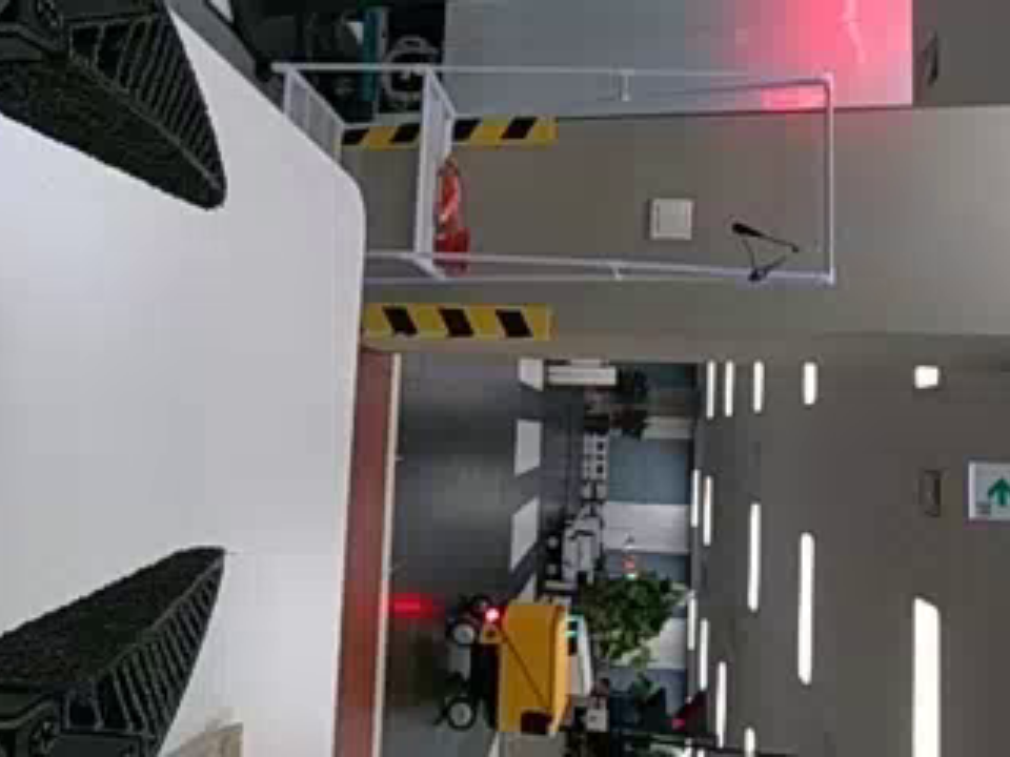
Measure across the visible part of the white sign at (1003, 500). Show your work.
Actual size ≈ 23.7 cm
Opposite edges: (1003, 462), (1003, 522)
Size in pixels = 522 − 462 = 60 px
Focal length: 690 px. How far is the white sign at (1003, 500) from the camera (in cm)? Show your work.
Depth = focal length × actual size ÷ size in pixels = 690 × 23.7 ÷ 60 = 272.6 cm
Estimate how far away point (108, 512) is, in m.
0.32
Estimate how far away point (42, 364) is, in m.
0.28
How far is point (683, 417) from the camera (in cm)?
1217.9
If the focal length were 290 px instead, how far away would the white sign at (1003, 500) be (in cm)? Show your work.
Depth = focal length × actual size ÷ size in pixels = 290 × 23.7 ÷ 60 = 114.5 cm
